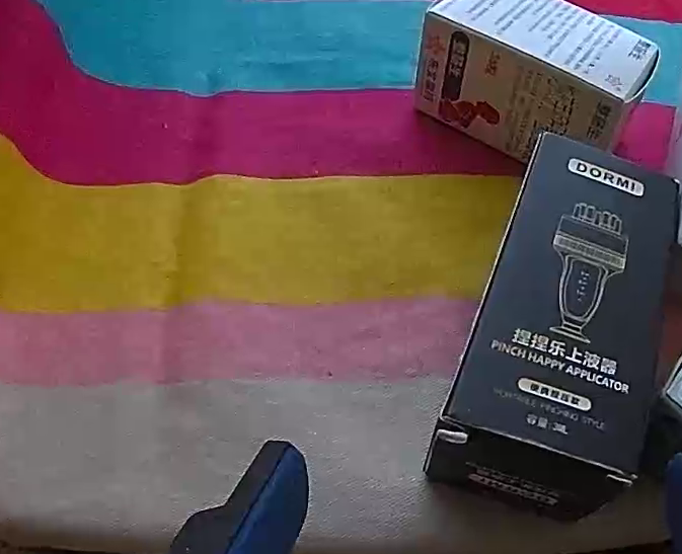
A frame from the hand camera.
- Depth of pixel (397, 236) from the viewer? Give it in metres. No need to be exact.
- I'd say 0.18 m.
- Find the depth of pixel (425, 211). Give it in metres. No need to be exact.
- It's 0.18 m away.
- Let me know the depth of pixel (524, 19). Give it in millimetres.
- Somewhere near 172 mm.
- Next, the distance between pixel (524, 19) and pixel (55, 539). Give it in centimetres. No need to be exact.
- About 20 cm.
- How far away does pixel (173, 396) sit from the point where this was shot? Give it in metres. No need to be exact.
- Approximately 0.15 m.
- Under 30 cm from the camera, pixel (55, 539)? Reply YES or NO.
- YES.
